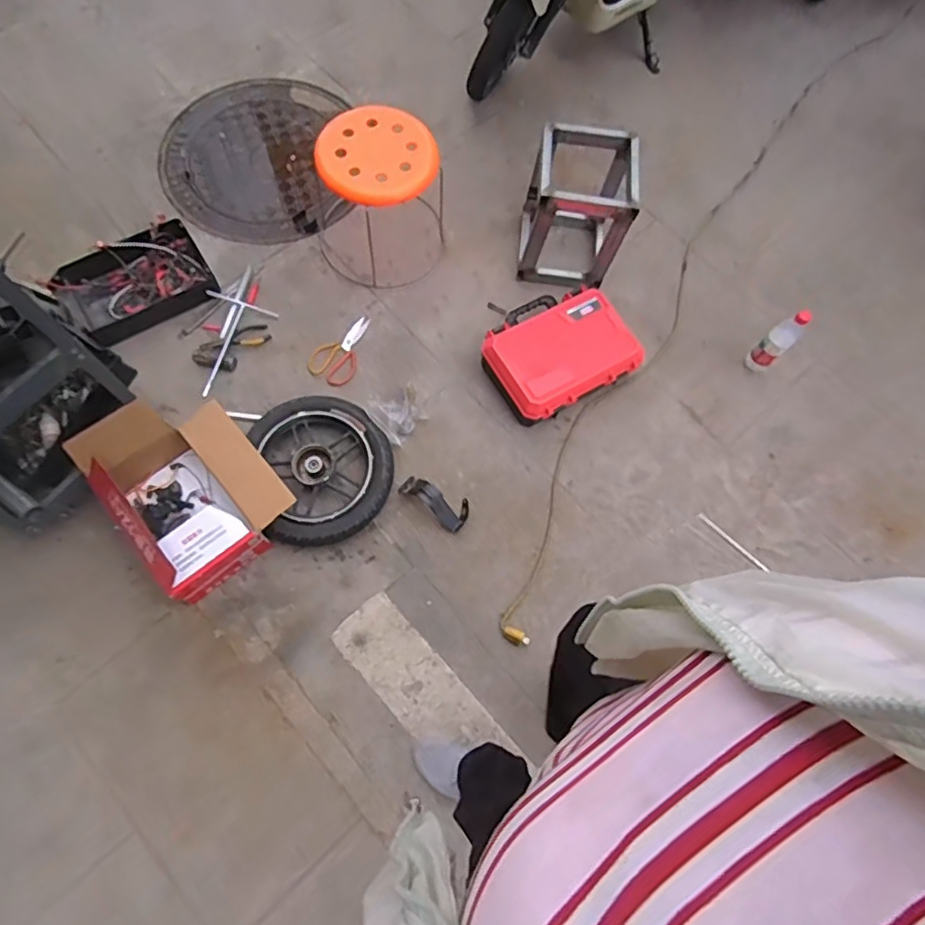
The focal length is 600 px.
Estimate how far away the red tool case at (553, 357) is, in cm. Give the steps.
Endpoints: (494, 385), (619, 316)
Physical size ≈ 36.9 cm
Apparent size = √((619 − 494)² + (385 − 316)²) = 143 px
Distance = focal length × physical size ÷ apparent size = 600 × 36.9 ÷ 143 = 154.8 cm
